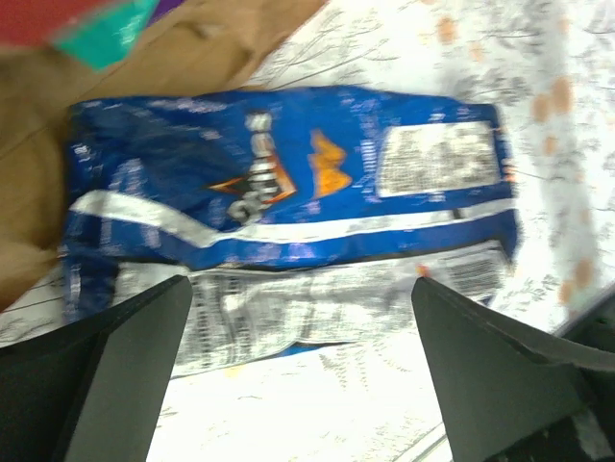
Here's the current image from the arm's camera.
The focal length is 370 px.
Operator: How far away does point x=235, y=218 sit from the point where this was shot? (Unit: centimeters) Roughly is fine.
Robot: 18 centimeters
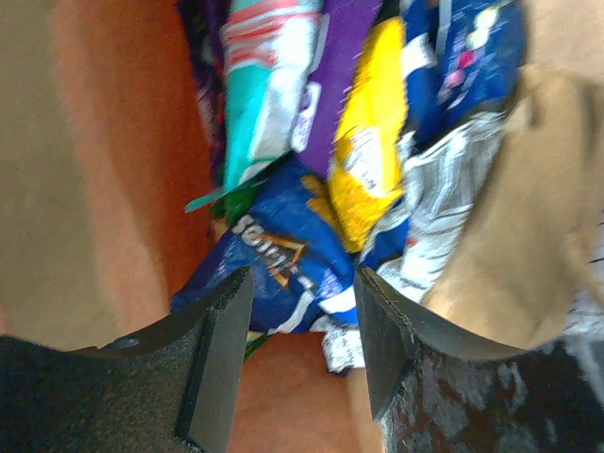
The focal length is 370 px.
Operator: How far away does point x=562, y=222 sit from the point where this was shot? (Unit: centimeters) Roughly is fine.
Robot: 12 centimeters
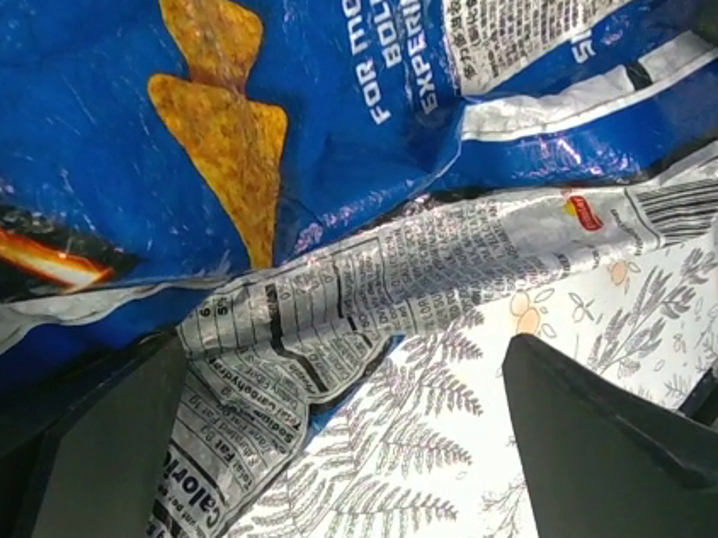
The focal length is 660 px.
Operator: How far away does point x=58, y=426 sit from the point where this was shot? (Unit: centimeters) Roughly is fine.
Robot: 9 centimeters
